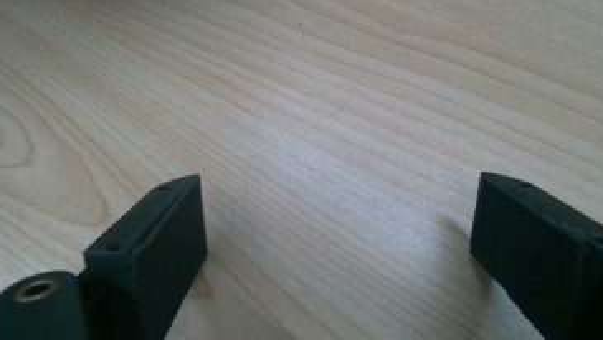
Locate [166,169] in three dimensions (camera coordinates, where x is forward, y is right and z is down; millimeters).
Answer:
(116, -43, 0)

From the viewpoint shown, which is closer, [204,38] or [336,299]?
[336,299]

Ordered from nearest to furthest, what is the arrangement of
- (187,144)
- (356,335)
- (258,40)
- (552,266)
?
1. (552,266)
2. (356,335)
3. (187,144)
4. (258,40)

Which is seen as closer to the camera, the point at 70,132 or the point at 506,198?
the point at 506,198

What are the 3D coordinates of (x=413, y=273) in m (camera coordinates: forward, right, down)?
(0.097, 0.031, 0.028)

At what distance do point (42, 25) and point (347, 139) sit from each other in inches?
5.40

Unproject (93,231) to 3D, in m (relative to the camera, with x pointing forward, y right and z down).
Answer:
(0.106, -0.061, 0.018)

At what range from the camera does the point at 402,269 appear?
3.83 inches

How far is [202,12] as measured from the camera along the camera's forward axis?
154 mm

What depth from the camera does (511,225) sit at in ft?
0.24

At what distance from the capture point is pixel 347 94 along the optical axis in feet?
0.43

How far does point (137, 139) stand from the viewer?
122 millimetres

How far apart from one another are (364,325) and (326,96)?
78mm

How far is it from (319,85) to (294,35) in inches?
1.12

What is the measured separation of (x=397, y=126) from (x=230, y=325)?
0.267 ft

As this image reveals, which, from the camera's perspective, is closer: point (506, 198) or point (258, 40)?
point (506, 198)

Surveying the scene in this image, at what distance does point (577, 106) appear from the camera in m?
0.13

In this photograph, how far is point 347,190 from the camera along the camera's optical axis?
0.11m

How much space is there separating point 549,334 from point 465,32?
0.397ft

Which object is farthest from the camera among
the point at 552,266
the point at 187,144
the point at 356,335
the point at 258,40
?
the point at 258,40

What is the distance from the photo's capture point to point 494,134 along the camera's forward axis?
0.12m

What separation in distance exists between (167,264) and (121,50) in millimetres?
109

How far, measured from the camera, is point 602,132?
12.1cm
